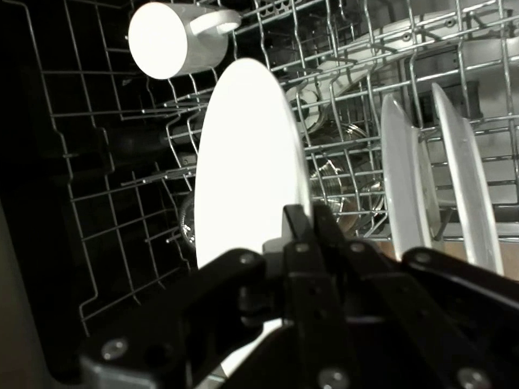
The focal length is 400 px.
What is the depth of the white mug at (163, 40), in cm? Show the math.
Physical size ≈ 12.2 cm
Endpoints: (127, 39), (228, 44)
Apparent size = √((228 - 127)² + (44 - 39)²) = 101 px
Depth = focal length × physical size / apparent size = 400 × 12.2 / 101 = 48.3 cm
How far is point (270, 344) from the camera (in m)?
0.090
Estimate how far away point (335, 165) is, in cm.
48.3
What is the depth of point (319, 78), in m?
0.484
